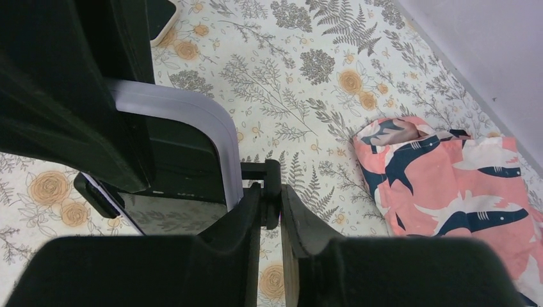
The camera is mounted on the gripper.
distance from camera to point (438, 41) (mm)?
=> 499 mm
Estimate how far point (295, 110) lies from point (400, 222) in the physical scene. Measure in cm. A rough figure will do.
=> 21 cm
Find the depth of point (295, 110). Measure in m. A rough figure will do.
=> 0.41 m
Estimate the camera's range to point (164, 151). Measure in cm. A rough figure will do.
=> 10 cm
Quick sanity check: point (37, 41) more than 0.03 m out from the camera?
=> yes
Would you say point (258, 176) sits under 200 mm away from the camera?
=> yes
